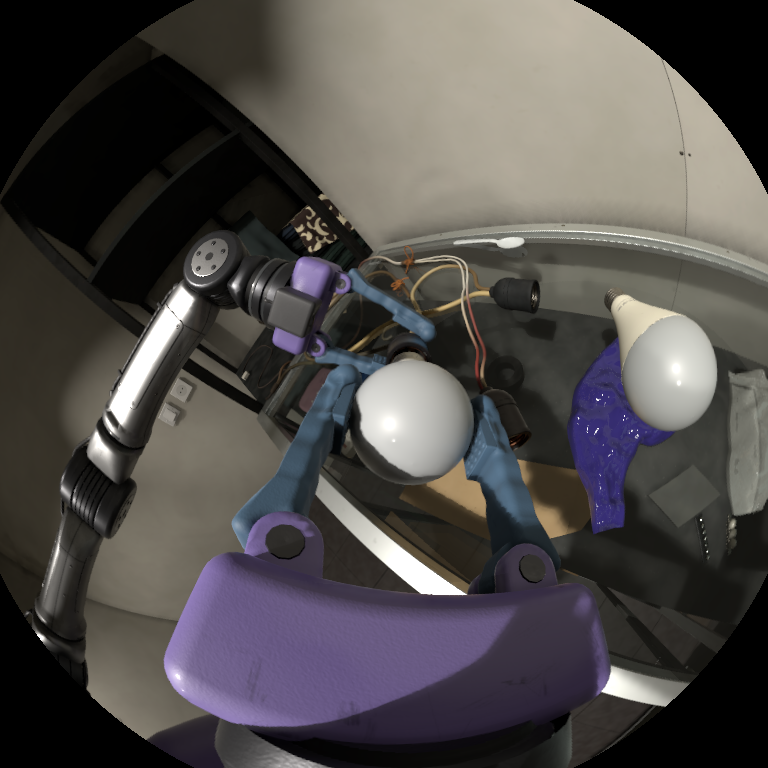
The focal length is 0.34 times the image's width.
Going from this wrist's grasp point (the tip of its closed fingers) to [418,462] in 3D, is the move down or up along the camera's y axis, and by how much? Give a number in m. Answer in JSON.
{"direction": "down", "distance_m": 0.019}

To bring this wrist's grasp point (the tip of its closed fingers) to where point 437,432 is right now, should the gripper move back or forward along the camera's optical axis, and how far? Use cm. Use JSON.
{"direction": "back", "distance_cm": 4.0}

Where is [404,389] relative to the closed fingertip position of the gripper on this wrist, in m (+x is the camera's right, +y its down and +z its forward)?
(-0.007, -0.009, -0.035)

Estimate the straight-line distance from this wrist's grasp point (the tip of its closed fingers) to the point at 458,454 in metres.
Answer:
0.04

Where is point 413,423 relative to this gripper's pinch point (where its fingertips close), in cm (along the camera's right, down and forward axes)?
(-0.4, 0.3, -4.1)

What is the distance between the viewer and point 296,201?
989mm

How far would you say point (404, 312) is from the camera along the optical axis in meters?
0.22

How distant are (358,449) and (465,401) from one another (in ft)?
0.17

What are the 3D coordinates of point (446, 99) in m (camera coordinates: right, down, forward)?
(0.088, -0.400, 0.194)

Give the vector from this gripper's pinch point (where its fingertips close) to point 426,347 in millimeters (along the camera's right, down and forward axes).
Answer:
(21, -42, 78)

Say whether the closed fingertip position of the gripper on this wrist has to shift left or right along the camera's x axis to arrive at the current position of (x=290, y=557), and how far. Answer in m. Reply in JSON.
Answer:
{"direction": "left", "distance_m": 0.035}

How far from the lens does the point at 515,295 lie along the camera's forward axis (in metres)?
0.23

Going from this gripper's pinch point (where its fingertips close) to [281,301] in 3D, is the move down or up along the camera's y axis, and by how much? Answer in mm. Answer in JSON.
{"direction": "up", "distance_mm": 76}

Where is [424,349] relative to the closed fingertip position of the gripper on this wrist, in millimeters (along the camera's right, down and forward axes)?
(16, -38, 61)

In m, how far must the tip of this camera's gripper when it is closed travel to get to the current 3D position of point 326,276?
0.13

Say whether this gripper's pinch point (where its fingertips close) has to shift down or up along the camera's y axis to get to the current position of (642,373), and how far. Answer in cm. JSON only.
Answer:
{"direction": "up", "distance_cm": 1.8}

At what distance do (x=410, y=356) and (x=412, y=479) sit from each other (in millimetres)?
94

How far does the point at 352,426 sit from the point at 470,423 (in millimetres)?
51

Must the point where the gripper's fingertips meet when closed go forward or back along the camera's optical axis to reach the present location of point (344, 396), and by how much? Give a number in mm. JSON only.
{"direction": "back", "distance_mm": 26}

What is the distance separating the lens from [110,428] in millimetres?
157
